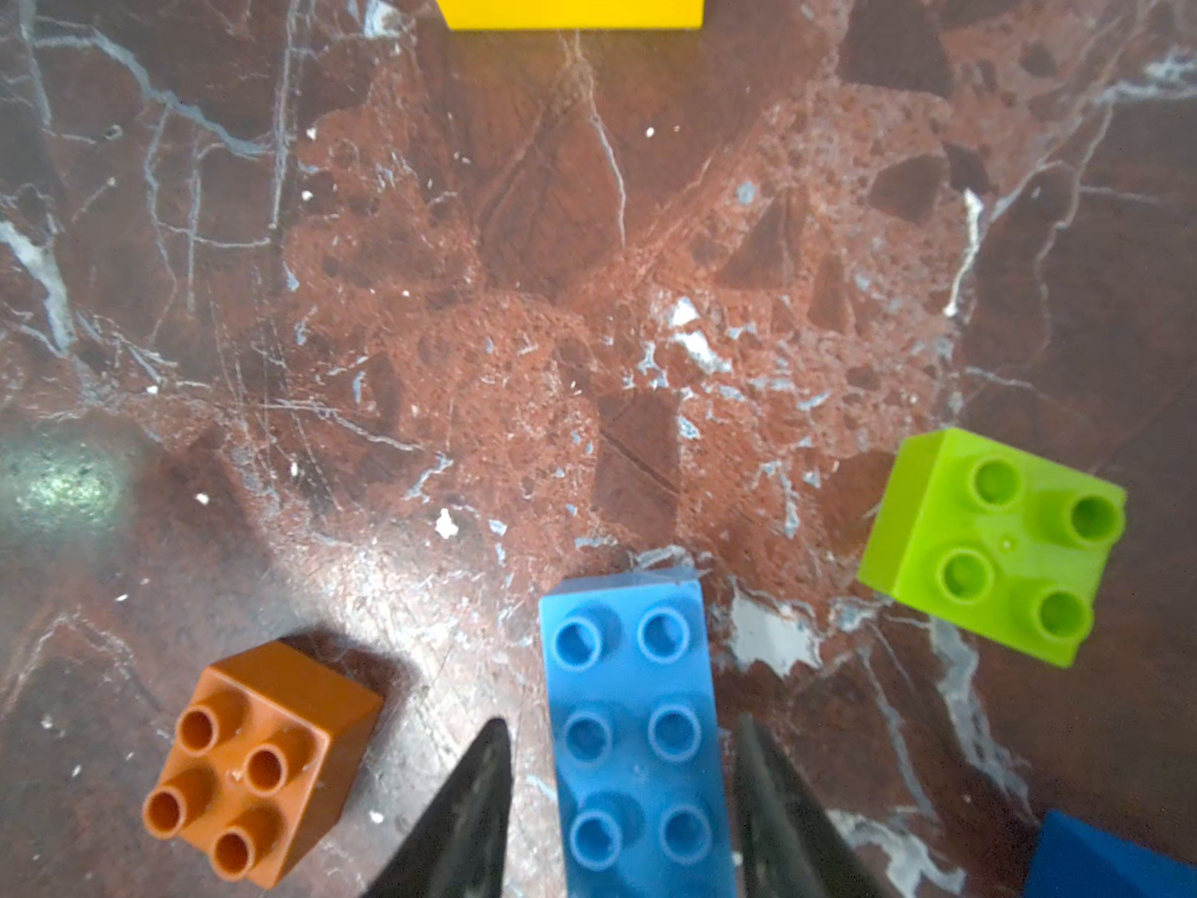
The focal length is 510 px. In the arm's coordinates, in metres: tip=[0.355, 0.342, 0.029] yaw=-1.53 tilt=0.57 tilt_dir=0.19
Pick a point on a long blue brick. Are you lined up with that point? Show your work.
Long blue brick: at (637, 730)
Where the gripper would land: (622, 741)
Gap right in the picture ≈ 0.003 m
Gap up in the picture ≈ 0.002 m
Picture right, in the arm's axes = (cos(yaw), sin(yaw)) = (cos(-1.53), sin(-1.53)) = (0.041, -0.999)
Picture up, in the arm's axes = (-sin(yaw), cos(yaw)) = (0.999, 0.041)
Move = gap right · picture right + gap up · picture up = 0.003 · (0.041, -0.999) + 0.002 · (0.999, 0.041) = (0.002, -0.003) m
New position = tip + move = (0.355, 0.342) + (0.002, -0.003) = (0.357, 0.339) m
Length of the move = √(0.002² + (-0.003)²) = 0.004 m
Lined up (within 0.02 m)? 0.004 < 0.02, so yes
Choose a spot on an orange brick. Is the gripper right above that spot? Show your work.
Orange brick: at (260, 759)
Where the gripper would land: (622, 741)
Gap right in the picture ≈ -0.073 m
Gap up in the picture ≈ -0.007 m
Picture right, in the arm's axes = (cos(yaw), sin(yaw)) = (cos(-1.53), sin(-1.53)) = (0.041, -0.999)
Picture up, in the arm's axes = (-sin(yaw), cos(yaw)) = (0.999, 0.041)
Move = gap right · picture right + gap up · picture up = -0.073 · (0.041, -0.999) + (-0.007) · (0.999, 0.041) = (-0.010, 0.073) m
New position = tip + move = (0.355, 0.342) + (-0.010, 0.073) = (0.345, 0.415) m
Length of the move = √((-0.010)² + 0.073²) = 0.074 m
Lined up (within 0.02 m)? 0.074 ≥ 0.02, so no
